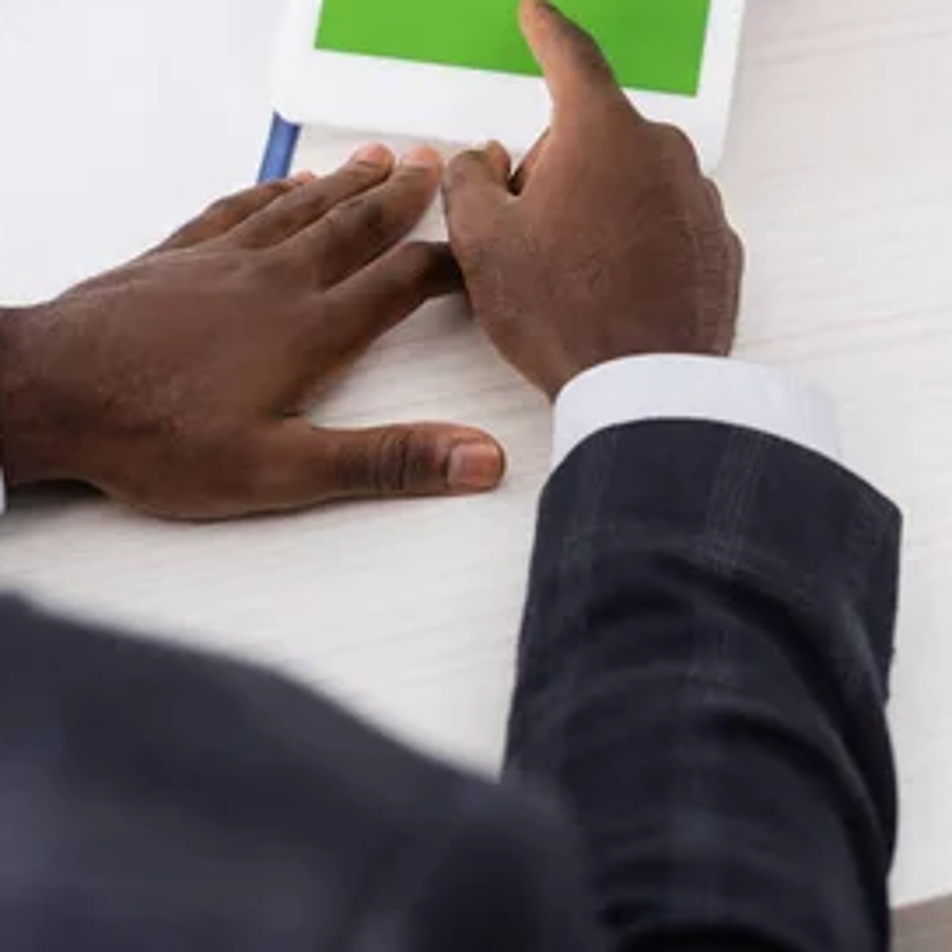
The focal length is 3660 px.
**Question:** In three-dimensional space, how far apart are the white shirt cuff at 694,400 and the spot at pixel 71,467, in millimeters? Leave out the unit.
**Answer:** 220

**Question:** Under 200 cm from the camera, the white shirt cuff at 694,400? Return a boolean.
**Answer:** True

